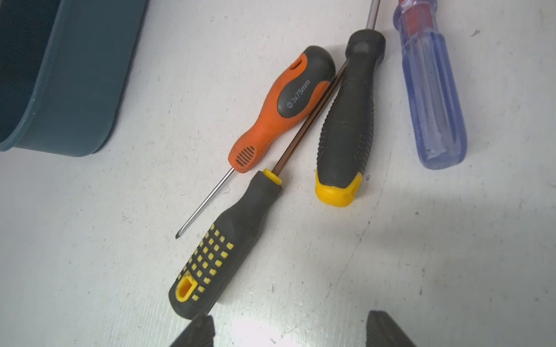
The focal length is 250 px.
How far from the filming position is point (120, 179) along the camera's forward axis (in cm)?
22.9

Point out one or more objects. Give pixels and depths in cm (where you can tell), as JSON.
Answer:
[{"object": "yellow-dotted screwdriver", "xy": [226, 251], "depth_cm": 14.0}, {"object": "clear blue screwdriver", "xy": [432, 92]}, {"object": "yellow collar", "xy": [273, 177], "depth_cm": 14.9}, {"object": "short orange screwdriver", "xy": [281, 107], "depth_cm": 14.5}]

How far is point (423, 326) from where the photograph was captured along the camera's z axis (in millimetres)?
114

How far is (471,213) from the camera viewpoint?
11.5cm

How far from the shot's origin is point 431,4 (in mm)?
127

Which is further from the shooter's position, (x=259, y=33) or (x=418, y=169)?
(x=259, y=33)

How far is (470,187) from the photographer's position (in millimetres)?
117

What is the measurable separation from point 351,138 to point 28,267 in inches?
14.34

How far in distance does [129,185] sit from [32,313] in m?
0.174

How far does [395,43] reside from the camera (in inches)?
5.71

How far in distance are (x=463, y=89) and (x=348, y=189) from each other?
0.240 feet

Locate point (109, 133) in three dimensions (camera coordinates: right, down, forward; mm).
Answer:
(-168, -37, 245)

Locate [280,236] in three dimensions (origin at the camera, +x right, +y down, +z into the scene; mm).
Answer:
(1, 36, 152)

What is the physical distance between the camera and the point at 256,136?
15.5cm

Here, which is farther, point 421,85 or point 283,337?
point 283,337

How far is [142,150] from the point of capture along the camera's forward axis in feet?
0.732

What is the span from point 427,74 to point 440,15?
4.7cm
